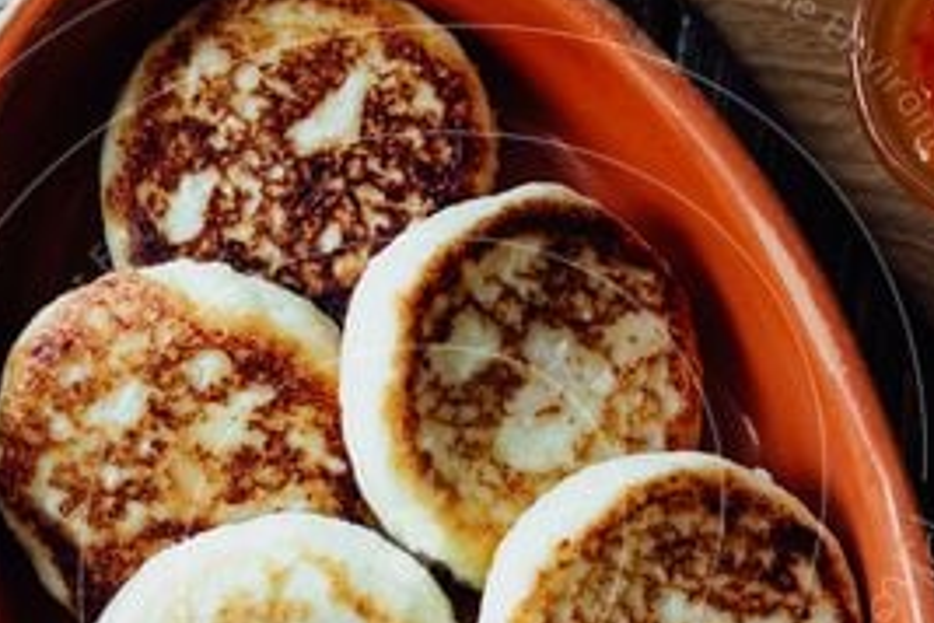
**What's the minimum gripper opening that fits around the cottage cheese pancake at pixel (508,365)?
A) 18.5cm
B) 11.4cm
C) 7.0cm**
C)

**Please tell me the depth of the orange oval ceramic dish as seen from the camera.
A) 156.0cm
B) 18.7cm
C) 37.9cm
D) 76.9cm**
D)

